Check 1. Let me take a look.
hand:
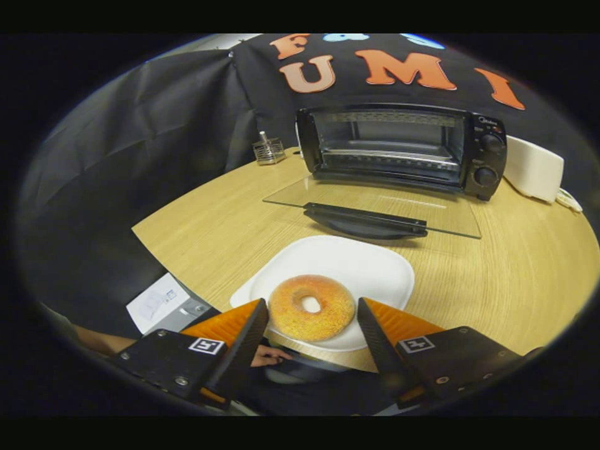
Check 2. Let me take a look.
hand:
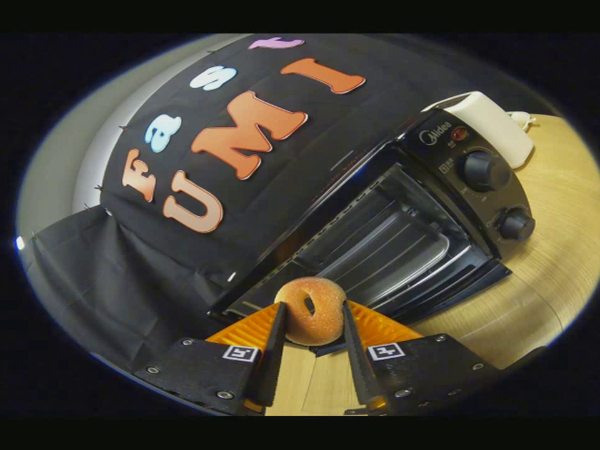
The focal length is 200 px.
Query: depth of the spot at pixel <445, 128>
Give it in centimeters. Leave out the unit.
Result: 8.3
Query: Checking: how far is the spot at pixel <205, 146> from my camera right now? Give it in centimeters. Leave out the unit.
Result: 64.1
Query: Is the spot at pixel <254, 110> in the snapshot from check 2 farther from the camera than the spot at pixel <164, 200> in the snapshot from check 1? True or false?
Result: false
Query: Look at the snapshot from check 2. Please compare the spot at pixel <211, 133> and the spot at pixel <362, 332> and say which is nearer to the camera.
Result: spot at pixel <362, 332>
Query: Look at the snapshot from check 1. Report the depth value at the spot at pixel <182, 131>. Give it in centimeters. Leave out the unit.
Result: 78.3
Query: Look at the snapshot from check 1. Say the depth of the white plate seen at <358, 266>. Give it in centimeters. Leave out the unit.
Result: 20.8
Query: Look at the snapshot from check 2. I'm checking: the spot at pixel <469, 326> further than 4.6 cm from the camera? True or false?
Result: true
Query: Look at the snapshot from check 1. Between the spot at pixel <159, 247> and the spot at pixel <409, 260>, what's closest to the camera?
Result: spot at pixel <409, 260>
